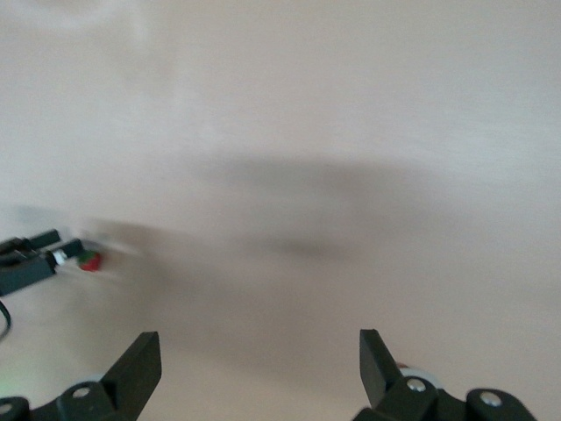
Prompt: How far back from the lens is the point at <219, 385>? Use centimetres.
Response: 48.9 centimetres.

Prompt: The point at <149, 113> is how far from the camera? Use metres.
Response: 0.466 metres.

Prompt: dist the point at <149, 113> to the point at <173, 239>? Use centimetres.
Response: 17.7 centimetres.

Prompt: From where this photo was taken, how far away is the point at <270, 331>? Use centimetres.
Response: 44.5 centimetres.

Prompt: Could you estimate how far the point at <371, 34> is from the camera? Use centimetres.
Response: 34.8 centimetres.

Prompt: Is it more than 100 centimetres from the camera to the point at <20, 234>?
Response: No.

